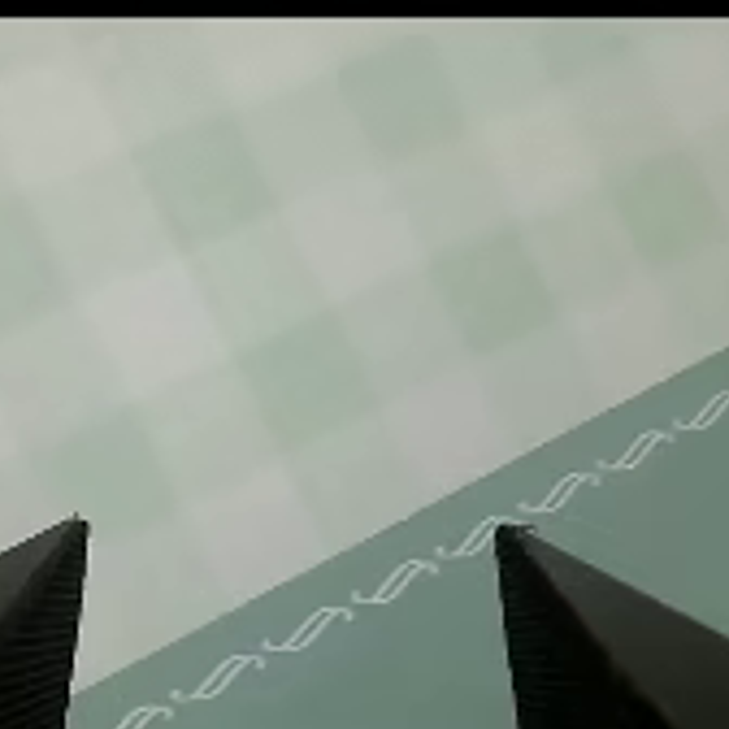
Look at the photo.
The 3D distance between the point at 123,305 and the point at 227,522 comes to 3.2 inches.
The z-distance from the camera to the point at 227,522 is 13.6 inches.
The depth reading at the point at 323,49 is 14.5 inches.
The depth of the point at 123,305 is 13.4 inches.
